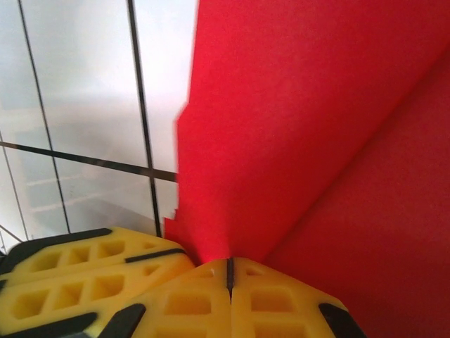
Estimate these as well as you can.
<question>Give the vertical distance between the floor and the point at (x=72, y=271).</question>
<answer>around 3.7 centimetres</answer>
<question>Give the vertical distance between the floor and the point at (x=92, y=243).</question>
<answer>around 2.5 centimetres</answer>
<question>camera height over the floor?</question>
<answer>around 7.1 centimetres</answer>
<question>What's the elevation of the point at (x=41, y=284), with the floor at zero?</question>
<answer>around 4.7 centimetres</answer>
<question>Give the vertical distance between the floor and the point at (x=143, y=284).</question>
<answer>around 2.6 centimetres</answer>
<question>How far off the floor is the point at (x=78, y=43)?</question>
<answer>around 0.0 centimetres</answer>
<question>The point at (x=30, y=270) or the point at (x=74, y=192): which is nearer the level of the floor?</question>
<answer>the point at (x=74, y=192)</answer>
